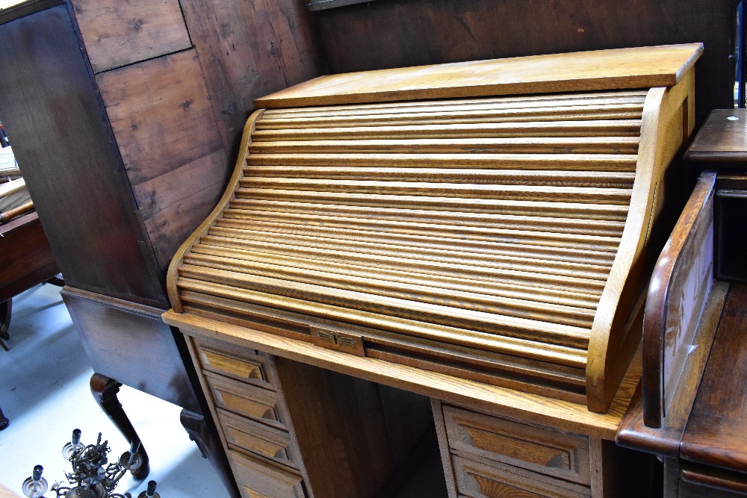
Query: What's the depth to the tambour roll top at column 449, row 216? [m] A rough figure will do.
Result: 2.5 m
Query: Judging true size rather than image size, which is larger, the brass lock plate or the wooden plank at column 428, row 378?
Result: the wooden plank
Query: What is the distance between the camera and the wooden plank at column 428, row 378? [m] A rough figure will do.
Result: 2.4 m
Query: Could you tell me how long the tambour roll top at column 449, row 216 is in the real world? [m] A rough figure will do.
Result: 1.2 m
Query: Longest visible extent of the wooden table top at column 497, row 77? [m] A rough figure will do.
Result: 1.2 m
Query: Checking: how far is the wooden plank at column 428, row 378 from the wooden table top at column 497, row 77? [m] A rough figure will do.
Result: 0.8 m
